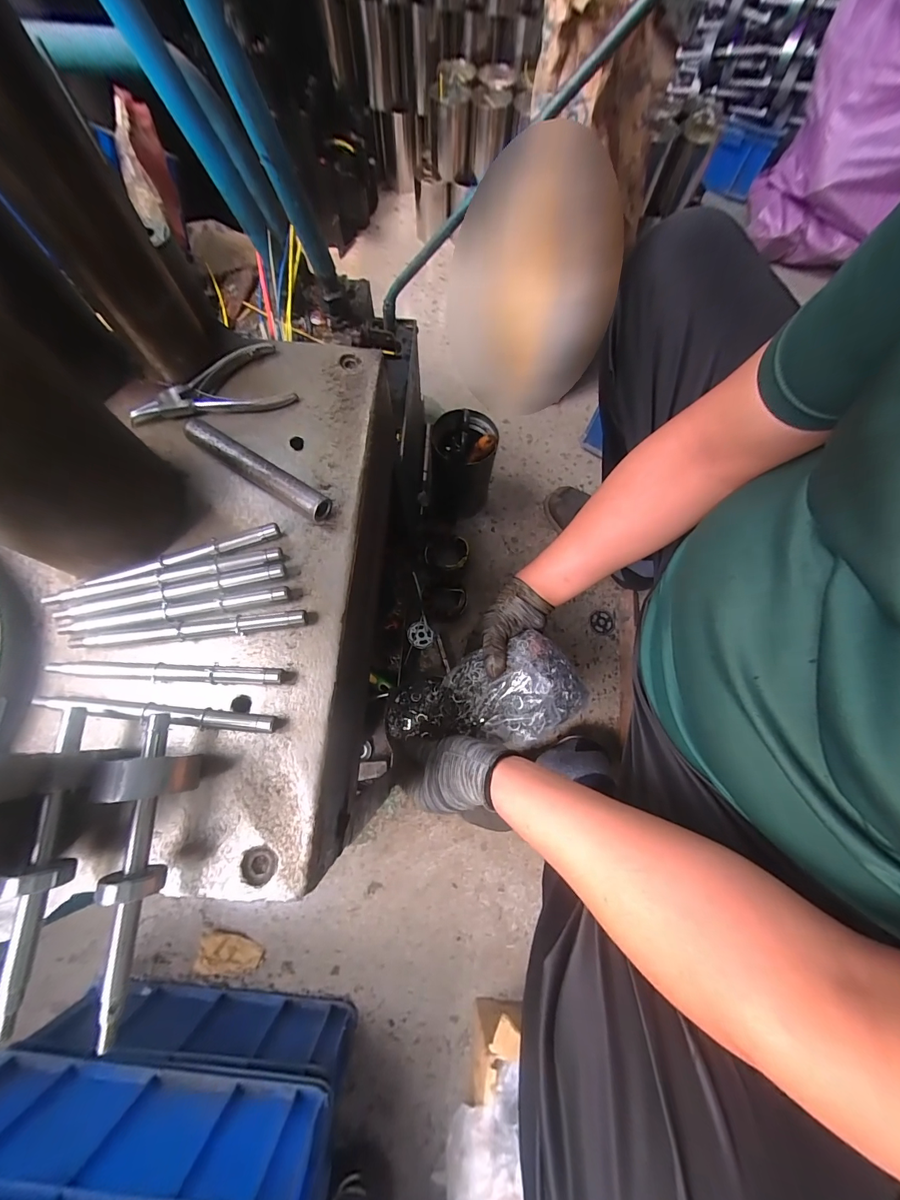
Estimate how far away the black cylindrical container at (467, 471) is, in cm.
75.1
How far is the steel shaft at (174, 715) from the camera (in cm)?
27.0
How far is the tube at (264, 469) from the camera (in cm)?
32.4
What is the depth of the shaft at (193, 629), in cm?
28.7
